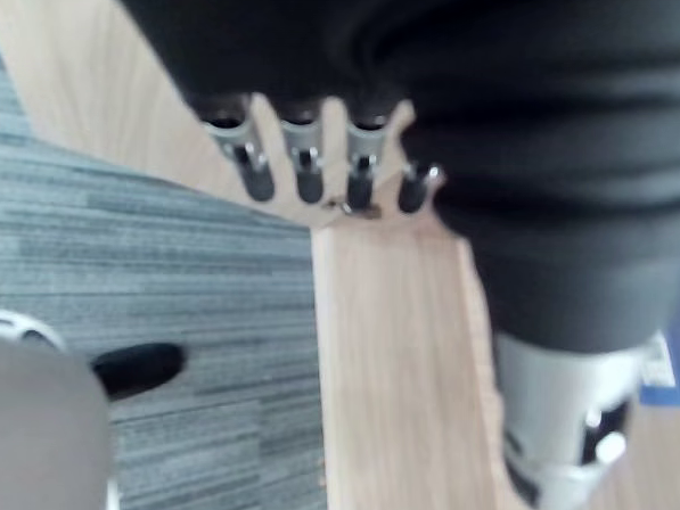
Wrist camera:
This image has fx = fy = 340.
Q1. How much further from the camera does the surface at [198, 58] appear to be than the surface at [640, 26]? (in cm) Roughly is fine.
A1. I'd say 3 cm.

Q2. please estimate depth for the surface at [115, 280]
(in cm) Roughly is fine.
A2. About 52 cm from the camera.

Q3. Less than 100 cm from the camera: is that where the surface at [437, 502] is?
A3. yep

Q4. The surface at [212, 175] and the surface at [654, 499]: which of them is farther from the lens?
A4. I'd go with the surface at [212, 175].

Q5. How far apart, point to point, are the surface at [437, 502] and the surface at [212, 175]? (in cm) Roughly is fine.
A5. Approximately 67 cm.

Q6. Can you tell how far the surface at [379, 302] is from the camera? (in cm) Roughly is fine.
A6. That's 65 cm.

